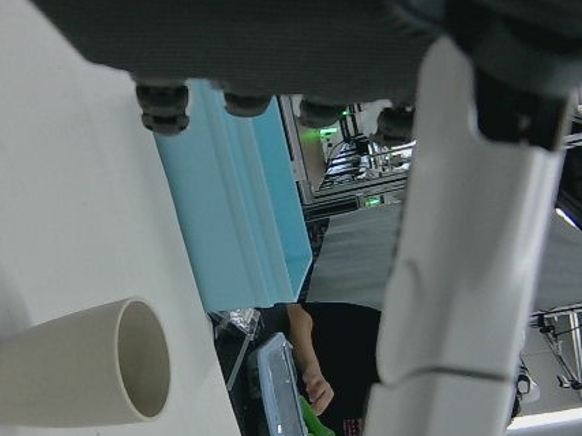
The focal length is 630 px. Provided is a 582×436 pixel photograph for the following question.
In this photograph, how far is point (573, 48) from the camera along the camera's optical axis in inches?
2.73

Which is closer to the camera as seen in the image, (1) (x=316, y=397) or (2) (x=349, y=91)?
(2) (x=349, y=91)

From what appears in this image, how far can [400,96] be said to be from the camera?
0.097m

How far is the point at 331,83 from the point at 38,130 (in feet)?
1.569

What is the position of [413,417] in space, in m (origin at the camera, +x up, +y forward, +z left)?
(-0.028, 0.087, -0.017)

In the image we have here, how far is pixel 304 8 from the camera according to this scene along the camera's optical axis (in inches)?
3.11

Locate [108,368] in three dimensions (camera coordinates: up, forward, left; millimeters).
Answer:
(-86, 350, 104)

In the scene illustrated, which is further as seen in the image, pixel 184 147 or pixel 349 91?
pixel 184 147

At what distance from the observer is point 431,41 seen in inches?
3.26

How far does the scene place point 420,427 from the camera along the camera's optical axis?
87 millimetres

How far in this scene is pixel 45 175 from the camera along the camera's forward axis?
0.514 metres

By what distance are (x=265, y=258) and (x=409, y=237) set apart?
70.0cm

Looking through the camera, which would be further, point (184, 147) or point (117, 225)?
point (184, 147)

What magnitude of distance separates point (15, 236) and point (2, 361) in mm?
111

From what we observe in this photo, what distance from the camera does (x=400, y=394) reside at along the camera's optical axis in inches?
3.47

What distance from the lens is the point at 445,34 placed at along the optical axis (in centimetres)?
7.8

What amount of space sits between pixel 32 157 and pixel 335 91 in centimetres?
45.9

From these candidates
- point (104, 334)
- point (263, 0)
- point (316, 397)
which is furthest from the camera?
point (316, 397)

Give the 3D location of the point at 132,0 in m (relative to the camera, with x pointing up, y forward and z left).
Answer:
(0.027, 0.078, 0.019)

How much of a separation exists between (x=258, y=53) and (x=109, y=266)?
53.3cm

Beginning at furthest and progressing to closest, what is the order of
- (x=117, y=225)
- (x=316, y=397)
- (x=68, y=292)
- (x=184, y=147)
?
(x=316, y=397) > (x=184, y=147) > (x=117, y=225) > (x=68, y=292)

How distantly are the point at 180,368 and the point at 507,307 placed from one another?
0.653 meters

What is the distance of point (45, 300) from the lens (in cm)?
47.5
